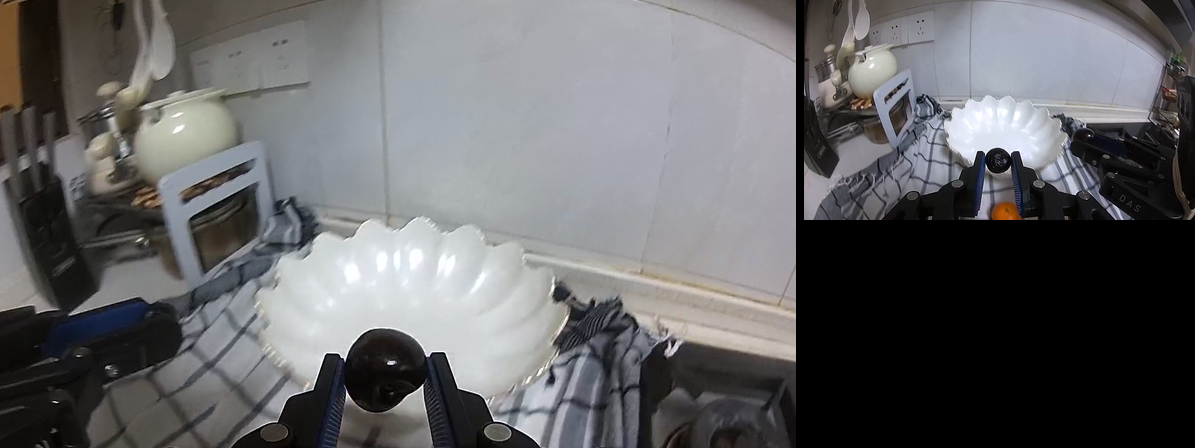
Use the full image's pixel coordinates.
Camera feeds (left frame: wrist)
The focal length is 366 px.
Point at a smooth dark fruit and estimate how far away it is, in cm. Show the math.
Position in the image: (383, 370)
Opposite edges: (358, 337), (405, 397)
Size in pixels = sqrt((405 - 358)^2 + (397 - 337)^2) = 76 px
Physical size ≈ 2.5 cm
Distance from the camera = focal length * physical size / size in pixels = 366 * 2.5 / 76 = 12.0 cm
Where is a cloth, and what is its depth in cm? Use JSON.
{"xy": [190, 391], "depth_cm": 30.9}
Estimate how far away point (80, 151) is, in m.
0.494
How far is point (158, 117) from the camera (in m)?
0.387
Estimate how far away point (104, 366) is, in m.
0.098
